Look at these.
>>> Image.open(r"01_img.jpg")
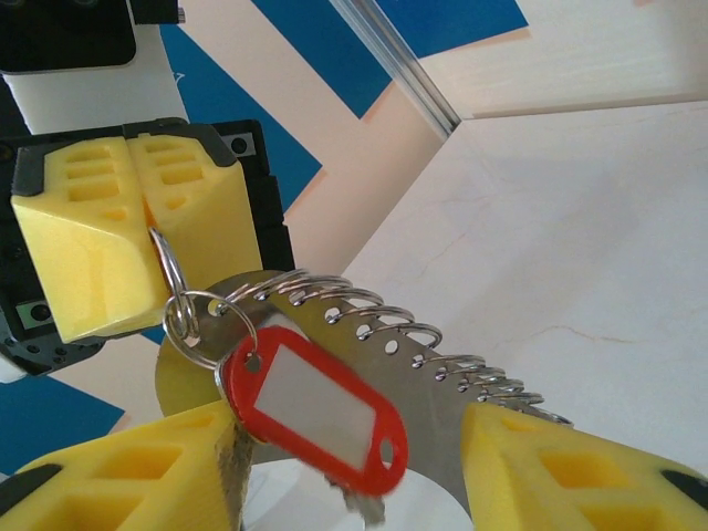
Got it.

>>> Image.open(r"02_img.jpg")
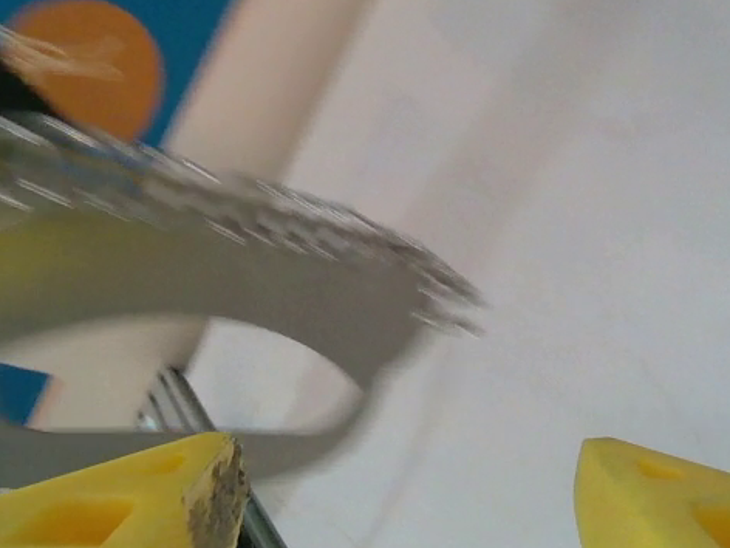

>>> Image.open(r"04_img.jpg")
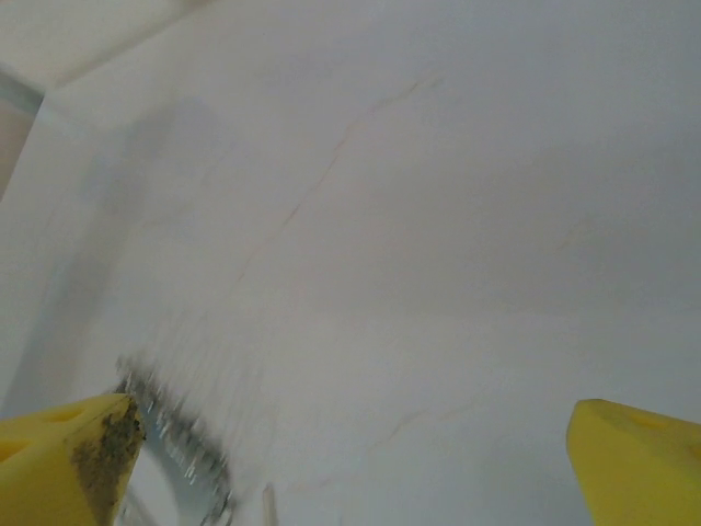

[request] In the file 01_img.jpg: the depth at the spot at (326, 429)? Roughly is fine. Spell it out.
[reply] Nine centimetres.
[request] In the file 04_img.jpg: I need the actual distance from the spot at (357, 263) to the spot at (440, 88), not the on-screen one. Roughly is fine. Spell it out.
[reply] Thirteen centimetres.
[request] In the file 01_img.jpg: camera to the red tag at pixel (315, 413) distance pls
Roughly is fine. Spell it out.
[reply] Nine centimetres.
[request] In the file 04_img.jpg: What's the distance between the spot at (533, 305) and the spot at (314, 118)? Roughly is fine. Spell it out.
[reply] Twenty-two centimetres.
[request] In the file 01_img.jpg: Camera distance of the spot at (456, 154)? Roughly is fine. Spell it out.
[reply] Seventy-four centimetres.
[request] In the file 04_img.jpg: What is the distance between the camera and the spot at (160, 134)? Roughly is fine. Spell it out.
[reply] Forty-six centimetres.
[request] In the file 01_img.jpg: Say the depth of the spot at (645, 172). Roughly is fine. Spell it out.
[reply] Forty-five centimetres.
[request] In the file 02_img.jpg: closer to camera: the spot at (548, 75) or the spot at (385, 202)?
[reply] The spot at (548, 75).
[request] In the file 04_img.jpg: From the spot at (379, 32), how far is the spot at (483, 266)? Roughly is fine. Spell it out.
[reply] Twenty-one centimetres.
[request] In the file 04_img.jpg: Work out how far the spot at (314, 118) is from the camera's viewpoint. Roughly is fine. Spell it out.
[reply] Thirty-four centimetres.
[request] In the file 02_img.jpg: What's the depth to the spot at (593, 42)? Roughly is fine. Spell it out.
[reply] Forty-five centimetres.
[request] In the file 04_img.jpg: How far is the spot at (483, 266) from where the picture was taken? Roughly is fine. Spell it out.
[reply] Twenty-three centimetres.
